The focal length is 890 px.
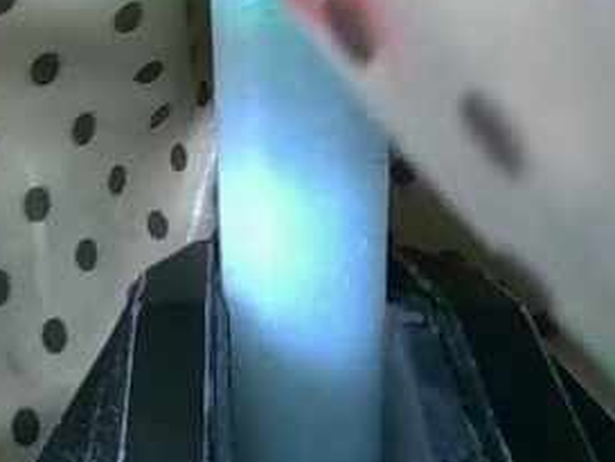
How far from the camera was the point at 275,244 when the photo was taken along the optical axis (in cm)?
7.7

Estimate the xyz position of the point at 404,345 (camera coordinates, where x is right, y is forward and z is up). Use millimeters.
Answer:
(8, 79, -10)

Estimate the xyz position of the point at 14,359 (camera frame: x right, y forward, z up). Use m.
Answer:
(-0.031, 0.091, -0.013)

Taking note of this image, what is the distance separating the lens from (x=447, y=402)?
7.3 cm

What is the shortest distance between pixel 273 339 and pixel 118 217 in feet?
0.104

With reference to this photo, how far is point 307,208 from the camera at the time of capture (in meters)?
0.076

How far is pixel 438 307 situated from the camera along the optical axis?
3.27 inches

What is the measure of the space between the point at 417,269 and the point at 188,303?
23 mm

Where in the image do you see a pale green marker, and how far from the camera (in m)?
(291, 325), 0.077 m

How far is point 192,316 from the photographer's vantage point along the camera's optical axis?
0.254 feet

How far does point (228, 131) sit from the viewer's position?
0.078 metres

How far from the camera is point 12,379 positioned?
0.298 feet

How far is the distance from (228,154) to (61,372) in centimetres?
3.5

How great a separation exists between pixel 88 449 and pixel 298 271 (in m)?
0.023

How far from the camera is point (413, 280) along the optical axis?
0.088 m
